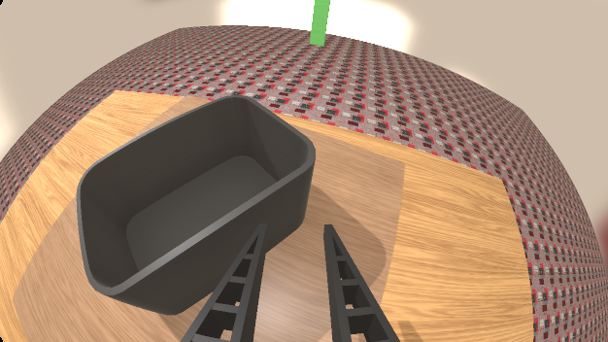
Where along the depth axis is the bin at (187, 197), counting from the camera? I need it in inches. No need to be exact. about 7 inches
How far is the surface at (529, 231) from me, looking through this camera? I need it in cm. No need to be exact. about 100 centimetres
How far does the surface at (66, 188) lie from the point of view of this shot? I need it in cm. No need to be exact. about 15 centimetres
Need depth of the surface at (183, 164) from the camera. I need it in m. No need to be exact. about 0.16 metres
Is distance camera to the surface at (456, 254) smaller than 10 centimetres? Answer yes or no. no
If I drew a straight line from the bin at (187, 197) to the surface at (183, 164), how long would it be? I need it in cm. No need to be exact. about 3 centimetres
